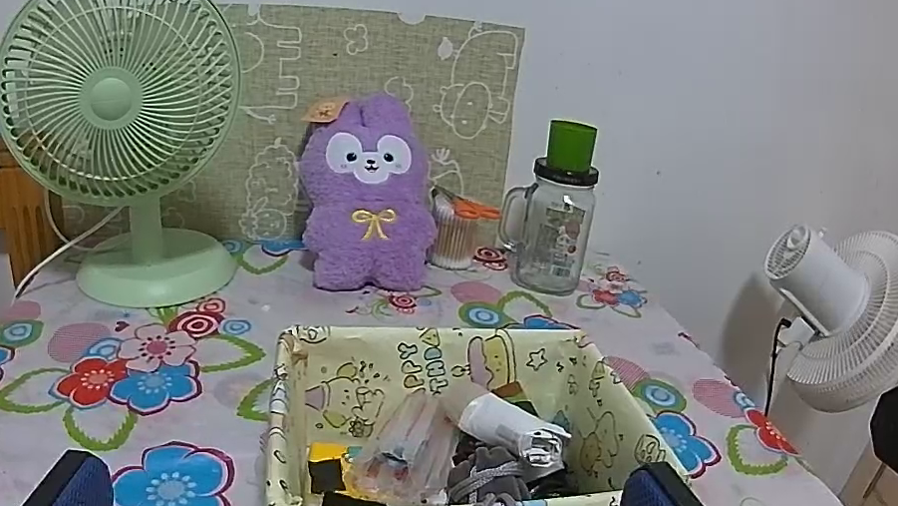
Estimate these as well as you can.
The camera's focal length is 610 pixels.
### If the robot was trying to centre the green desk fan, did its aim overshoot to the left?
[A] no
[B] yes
[A] no

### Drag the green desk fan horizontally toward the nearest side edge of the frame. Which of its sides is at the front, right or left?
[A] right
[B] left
[B] left

